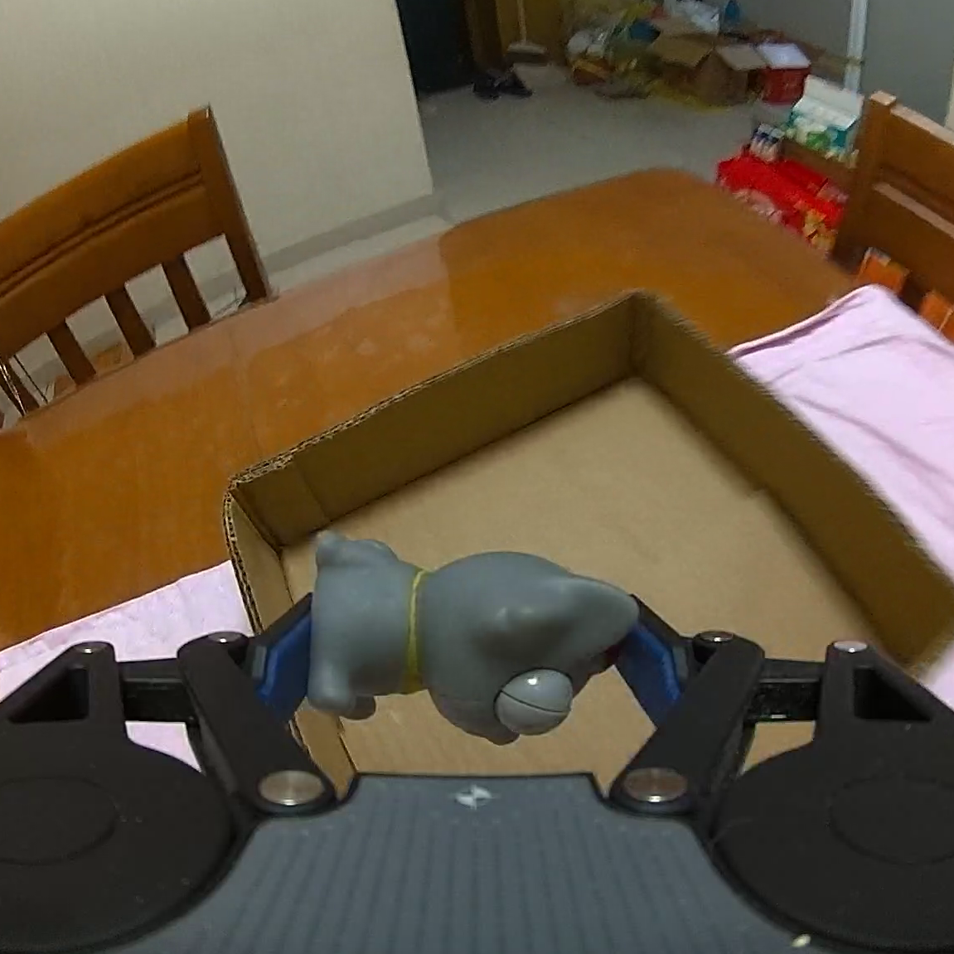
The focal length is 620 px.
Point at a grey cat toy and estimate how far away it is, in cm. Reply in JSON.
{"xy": [501, 636], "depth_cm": 10.8}
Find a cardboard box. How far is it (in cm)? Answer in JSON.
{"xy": [611, 446], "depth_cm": 33.5}
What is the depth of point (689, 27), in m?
2.469
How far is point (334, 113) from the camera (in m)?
1.666
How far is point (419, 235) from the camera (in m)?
1.961
